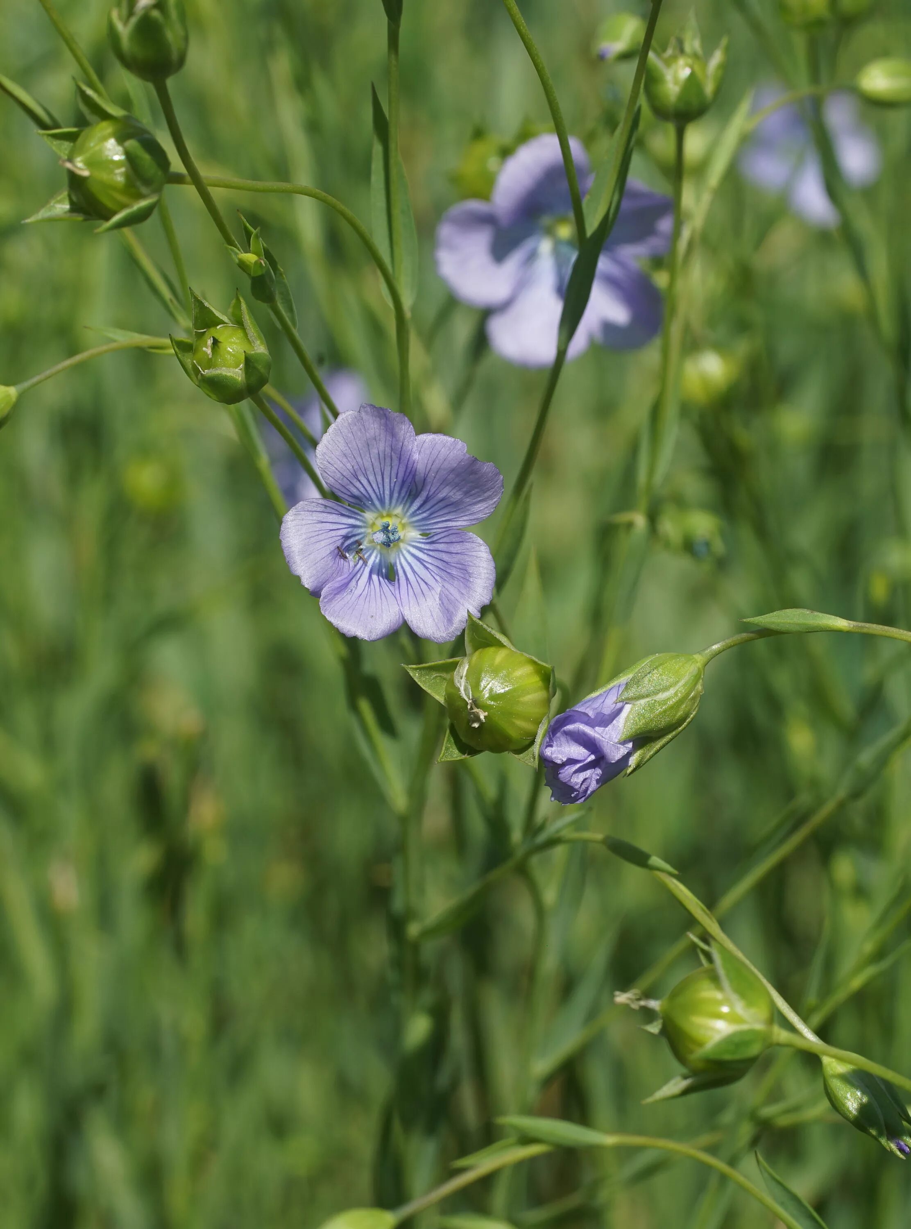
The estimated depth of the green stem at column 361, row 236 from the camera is 124 millimeters.
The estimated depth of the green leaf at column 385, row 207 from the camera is 133 millimeters.
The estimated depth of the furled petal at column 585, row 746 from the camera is 124 millimeters.
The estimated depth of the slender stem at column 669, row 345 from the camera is 144 millimeters.
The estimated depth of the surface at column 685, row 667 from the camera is 127 millimeters.
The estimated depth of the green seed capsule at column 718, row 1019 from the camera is 122 millimeters.
